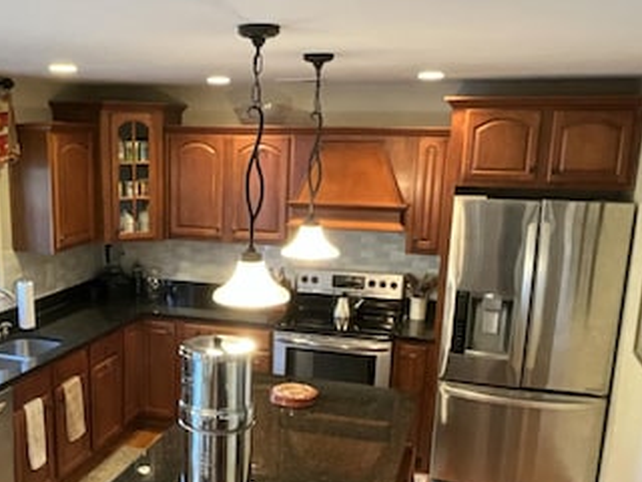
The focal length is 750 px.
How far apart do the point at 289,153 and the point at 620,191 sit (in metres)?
1.91

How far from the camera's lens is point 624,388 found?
13.2 ft

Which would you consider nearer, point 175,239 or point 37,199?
point 37,199

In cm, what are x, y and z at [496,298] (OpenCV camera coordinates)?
(95, 33, 438)

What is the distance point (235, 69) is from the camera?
12.6 feet

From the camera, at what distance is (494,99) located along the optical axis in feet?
14.7

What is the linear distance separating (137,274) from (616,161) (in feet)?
10.5

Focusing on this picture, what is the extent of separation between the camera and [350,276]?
202 inches

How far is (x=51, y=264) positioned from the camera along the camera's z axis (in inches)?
192

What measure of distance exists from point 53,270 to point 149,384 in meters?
1.03

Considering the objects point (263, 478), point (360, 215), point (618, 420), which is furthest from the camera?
point (360, 215)

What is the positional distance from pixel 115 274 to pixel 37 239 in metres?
1.07

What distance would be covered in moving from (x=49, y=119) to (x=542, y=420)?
354cm

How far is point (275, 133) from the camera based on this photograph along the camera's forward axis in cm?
494

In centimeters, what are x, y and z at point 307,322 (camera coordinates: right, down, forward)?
(-9, 53, 494)

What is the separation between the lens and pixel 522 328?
14.3 feet

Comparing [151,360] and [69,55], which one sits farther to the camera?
[151,360]

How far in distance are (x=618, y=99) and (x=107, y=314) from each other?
3269mm

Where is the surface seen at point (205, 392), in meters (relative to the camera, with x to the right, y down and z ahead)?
(-0.37, 0.49, 2.37)

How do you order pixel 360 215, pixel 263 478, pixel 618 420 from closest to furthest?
1. pixel 263 478
2. pixel 618 420
3. pixel 360 215

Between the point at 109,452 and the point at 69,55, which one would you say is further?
the point at 109,452

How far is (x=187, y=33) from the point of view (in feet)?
7.88

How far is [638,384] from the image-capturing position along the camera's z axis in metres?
3.73
